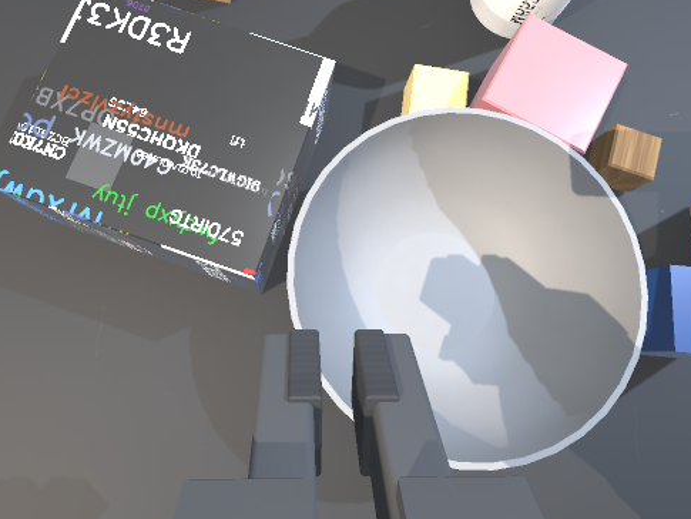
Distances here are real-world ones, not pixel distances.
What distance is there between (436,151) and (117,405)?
219 millimetres

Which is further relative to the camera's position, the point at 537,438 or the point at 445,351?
the point at 445,351

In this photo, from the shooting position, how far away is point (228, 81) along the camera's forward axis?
0.251 m

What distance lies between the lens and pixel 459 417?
277 mm

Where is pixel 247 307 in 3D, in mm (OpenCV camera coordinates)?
(-55, 26, 299)

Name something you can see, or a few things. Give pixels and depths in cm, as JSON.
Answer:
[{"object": "cube", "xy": [626, 157], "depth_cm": 30.8}, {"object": "bowl", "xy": [475, 278], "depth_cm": 31.1}, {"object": "box", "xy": [170, 136], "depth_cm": 24.3}, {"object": "block", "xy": [435, 89], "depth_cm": 29.9}]

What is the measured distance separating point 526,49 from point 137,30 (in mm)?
197

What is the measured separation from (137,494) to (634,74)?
1.259ft

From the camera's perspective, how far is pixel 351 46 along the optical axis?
332mm

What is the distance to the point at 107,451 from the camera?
279 mm

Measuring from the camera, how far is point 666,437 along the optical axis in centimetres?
31.1

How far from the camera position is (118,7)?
9.91 inches

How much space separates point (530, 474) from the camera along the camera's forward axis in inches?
11.79

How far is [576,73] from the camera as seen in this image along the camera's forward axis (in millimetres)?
279

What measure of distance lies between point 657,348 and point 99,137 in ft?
0.940

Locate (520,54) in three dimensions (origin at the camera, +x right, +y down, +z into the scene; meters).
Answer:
(0.090, -0.106, 0.278)
